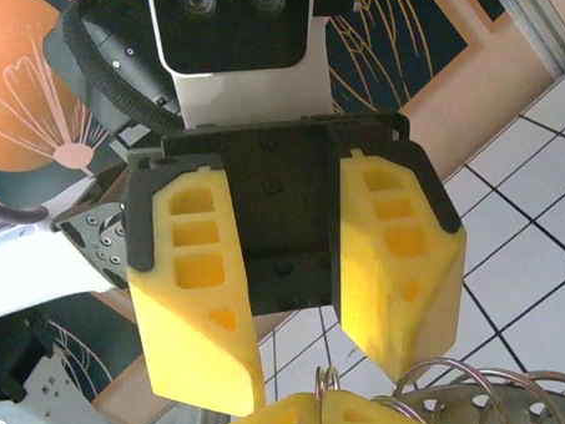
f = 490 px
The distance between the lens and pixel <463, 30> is 70.0 cm.
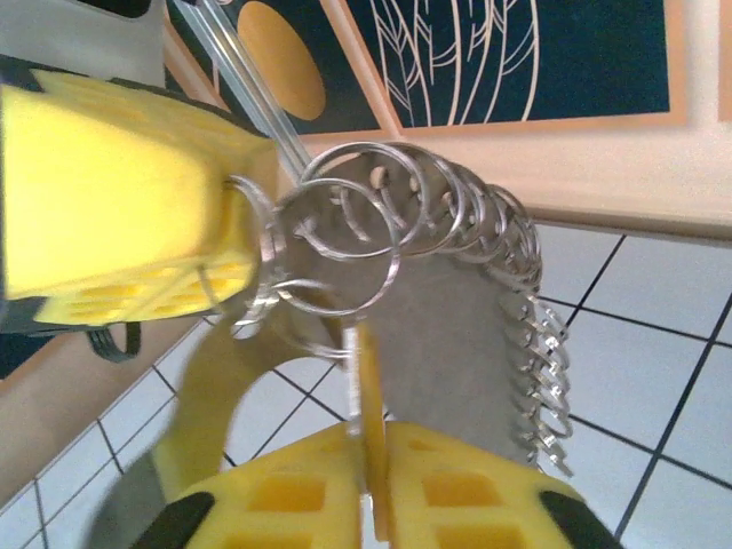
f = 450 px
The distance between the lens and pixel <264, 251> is 8.4 cm.
